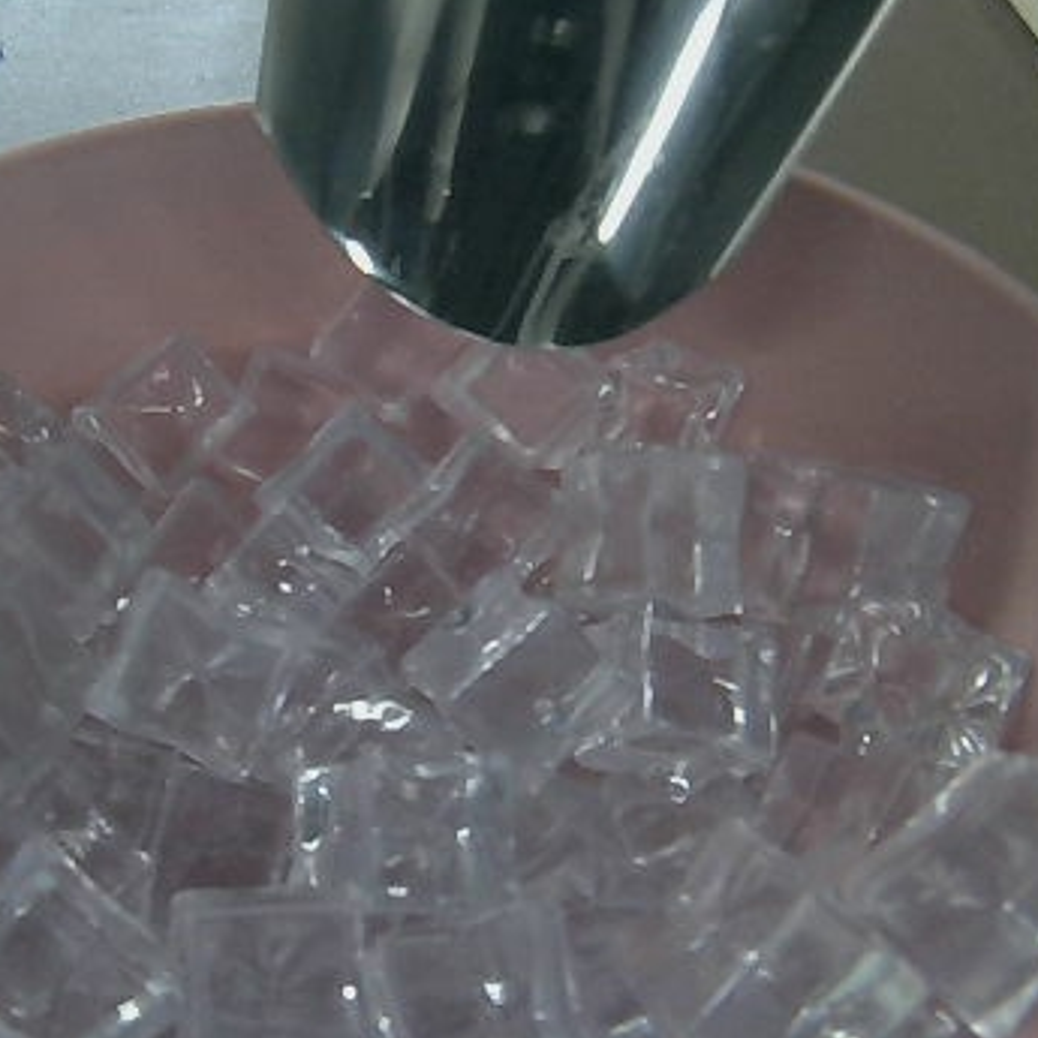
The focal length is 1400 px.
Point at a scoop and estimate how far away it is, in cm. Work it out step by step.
Position in the image: (540, 100)
Edge pixels: (263, 117), (816, 117)
Span in pixels = 816 − 263 = 553 px
True span ≈ 6.7 cm
Depth = focal length × true span ÷ span in pixels = 1400 × 6.7 ÷ 553 = 17.0 cm
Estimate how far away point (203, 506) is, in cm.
23.1
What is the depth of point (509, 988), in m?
0.164
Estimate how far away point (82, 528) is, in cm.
21.7
